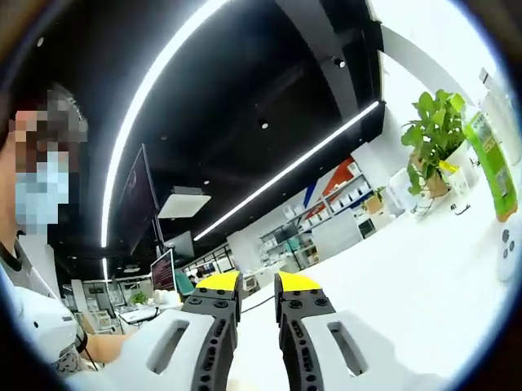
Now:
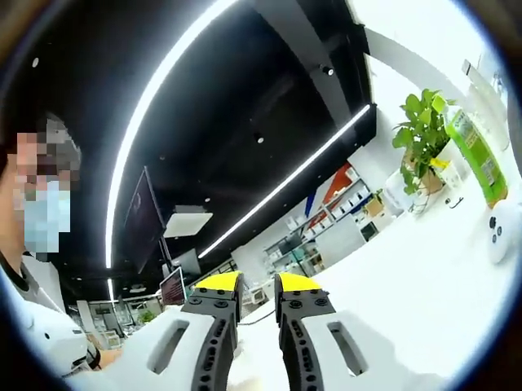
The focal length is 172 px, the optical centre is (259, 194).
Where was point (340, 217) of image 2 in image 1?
[338, 211]
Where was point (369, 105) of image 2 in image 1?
[378, 102]
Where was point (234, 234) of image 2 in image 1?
[231, 219]
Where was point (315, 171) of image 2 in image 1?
[317, 162]
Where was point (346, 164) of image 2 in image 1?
[349, 158]
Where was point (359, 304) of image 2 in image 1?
[355, 305]
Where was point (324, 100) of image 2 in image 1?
[332, 92]
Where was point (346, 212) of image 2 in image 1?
[344, 206]
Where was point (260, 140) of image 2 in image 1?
[264, 126]
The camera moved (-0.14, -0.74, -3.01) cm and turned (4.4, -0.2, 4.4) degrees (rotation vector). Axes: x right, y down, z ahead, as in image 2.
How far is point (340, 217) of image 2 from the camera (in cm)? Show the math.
In image 1: (338, 211)
Lens distortion: too large to triangulate
Depth ≈ 464.5 cm
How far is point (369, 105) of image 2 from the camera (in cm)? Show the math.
In image 1: (378, 102)
Lens distortion: too large to triangulate
Depth ≈ 304.1 cm
